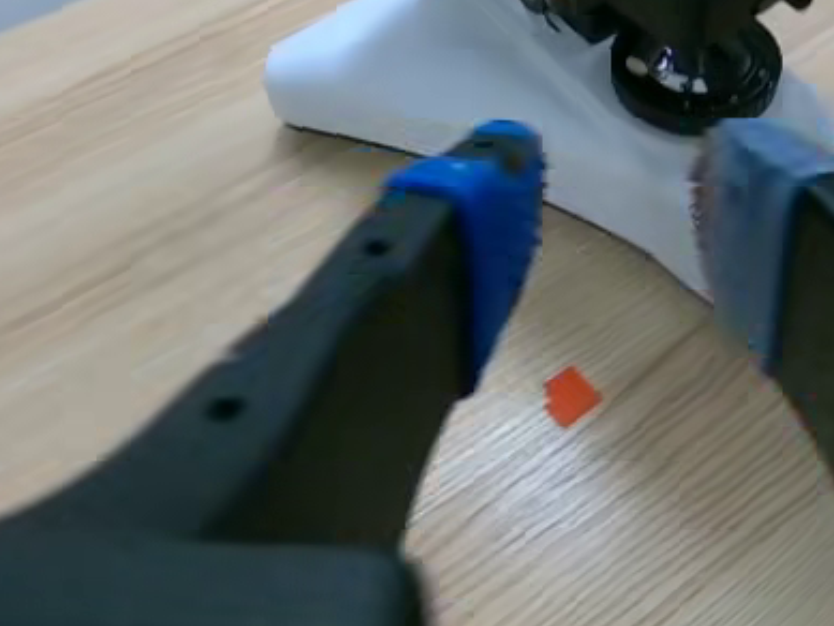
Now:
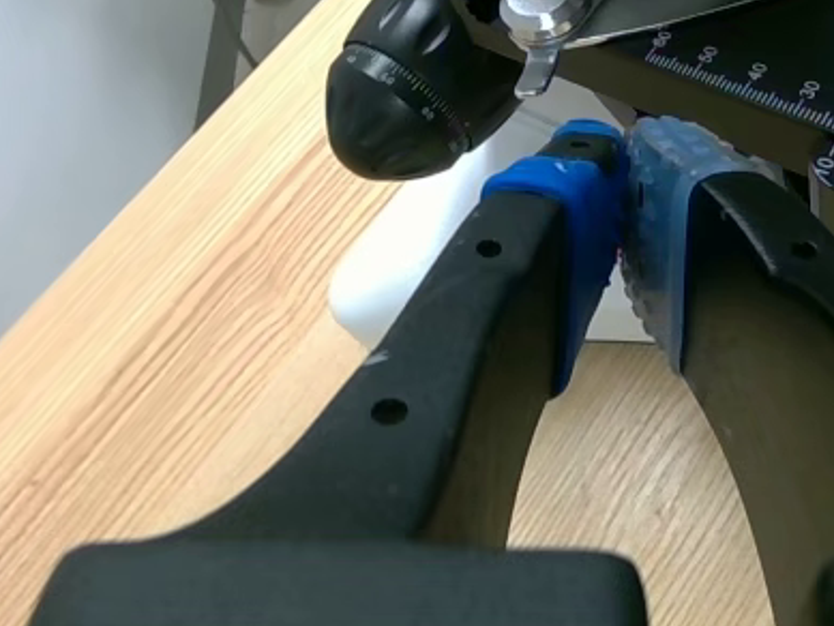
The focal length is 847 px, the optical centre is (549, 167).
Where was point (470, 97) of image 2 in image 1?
out of view
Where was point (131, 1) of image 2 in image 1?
out of view
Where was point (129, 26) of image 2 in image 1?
out of view
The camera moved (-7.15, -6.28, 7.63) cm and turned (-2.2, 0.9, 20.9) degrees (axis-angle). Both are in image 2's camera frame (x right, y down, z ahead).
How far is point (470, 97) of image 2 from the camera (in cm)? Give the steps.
Match in image 1: out of view, so can't triangulate
Depth by eye: about 23.9 cm
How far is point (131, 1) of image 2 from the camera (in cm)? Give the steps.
Match in image 1: out of view, so can't triangulate
Depth by eye: about 141.1 cm
